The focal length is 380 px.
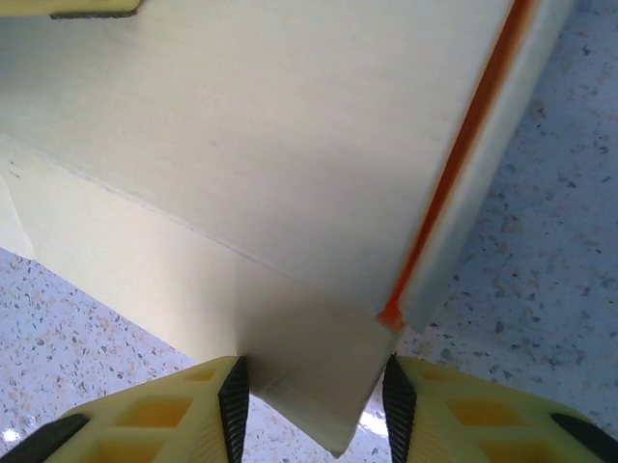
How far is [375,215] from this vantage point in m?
0.074

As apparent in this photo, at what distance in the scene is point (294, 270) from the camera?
0.263 feet

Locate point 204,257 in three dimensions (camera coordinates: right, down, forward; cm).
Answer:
(-2.5, 0.5, 8.9)

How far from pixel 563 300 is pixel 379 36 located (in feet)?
0.254

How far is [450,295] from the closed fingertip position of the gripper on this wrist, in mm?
42

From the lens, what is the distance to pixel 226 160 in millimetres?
82

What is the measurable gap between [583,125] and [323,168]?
0.067 meters

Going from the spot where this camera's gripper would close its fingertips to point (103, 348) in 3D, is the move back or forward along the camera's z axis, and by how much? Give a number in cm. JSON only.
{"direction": "forward", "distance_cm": 5.5}

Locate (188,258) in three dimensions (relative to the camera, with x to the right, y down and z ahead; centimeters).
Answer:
(-2.9, 0.5, 9.1)

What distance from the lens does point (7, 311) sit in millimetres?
168

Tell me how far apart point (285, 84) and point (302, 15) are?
0.046 feet

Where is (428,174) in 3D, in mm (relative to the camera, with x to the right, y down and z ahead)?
(22, -11, 70)

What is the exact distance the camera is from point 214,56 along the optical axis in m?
0.082

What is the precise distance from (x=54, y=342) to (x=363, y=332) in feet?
0.477

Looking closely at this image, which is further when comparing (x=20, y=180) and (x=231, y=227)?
(x=20, y=180)

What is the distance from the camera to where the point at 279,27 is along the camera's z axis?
7.8cm

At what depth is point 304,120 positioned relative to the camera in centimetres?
7.7

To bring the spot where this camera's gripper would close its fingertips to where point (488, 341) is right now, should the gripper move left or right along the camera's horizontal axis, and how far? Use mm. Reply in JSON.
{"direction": "right", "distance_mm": 46}

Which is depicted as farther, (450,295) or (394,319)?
(450,295)

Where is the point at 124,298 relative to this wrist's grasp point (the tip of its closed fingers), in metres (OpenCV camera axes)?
(-0.057, -0.016, 0.020)

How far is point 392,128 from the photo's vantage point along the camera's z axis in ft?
0.236

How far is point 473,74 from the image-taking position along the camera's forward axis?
6.8 centimetres

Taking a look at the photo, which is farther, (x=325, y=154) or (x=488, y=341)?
(x=488, y=341)

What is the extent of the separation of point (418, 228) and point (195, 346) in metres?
0.072

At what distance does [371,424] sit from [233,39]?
0.109m
